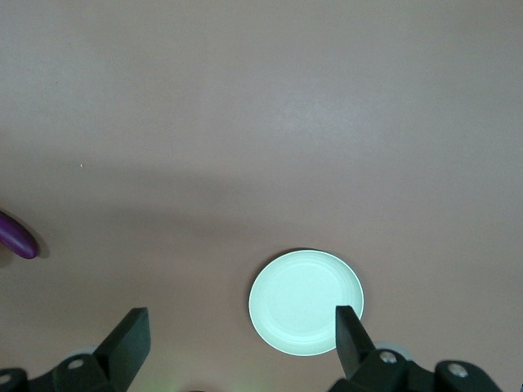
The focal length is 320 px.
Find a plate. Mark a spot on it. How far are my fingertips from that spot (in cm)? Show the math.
Where the fingertips would meet: at (242, 312), depth ≈ 16.4 cm
Plate: at (297, 293), depth ≈ 63.4 cm
Forward = object depth - fingertip depth = 63.4 - 16.4 = 47.0 cm
Right of the fingertips ≈ 7.8 cm
Down from the fingertips ≈ 13.4 cm
Straight-line distance = sqrt(forward^2 + right^2 + down^2) = sqrt(47.0^2 + 7.8^2 + 13.4^2) = 49.5 cm
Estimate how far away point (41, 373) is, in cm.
67.2
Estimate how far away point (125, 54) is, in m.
0.560
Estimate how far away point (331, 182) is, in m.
0.601
